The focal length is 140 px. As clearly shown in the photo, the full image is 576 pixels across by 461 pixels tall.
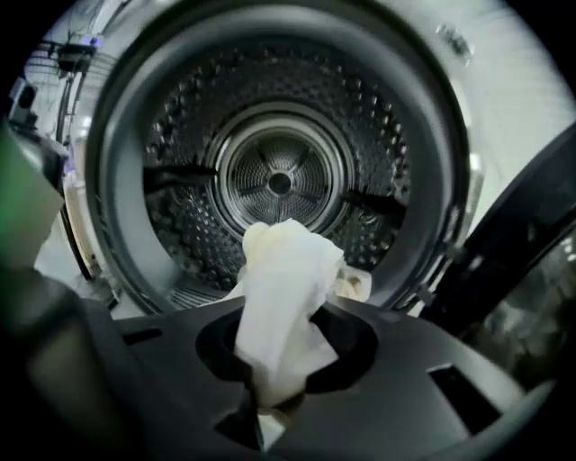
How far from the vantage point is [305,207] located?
54.9cm

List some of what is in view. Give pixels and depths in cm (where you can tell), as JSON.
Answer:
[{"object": "steel drum", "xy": [280, 180], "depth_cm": 52.3}, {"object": "cloth", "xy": [287, 296]}]
